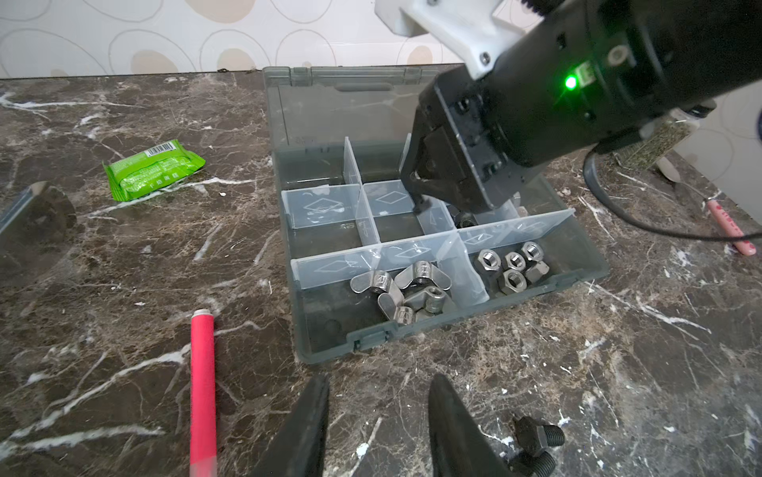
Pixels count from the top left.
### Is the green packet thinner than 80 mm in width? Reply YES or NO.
YES.

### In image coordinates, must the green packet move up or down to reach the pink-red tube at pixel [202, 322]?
down

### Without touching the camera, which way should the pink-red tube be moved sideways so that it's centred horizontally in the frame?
right

